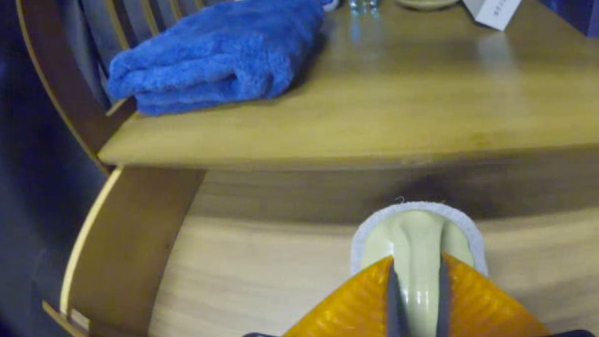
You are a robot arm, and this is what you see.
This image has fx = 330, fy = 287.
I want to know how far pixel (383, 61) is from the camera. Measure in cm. Along the camera's viewing axis, pixel (383, 61) is 25.4cm out.
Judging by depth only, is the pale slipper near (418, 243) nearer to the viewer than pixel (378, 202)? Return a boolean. true
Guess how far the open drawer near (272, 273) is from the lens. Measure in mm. Along the camera's viewing axis, the open drawer near (272, 273) is 276mm out.
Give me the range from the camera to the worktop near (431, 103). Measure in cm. The worktop near (431, 103) has a depth from the camera of 19.7cm.
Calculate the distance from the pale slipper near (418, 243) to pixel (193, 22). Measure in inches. The actual distance between the pale slipper near (418, 243) and pixel (193, 22) is close to 11.9in.
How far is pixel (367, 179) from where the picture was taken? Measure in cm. From the viewpoint of this photo, pixel (367, 179) is 31.8cm away.
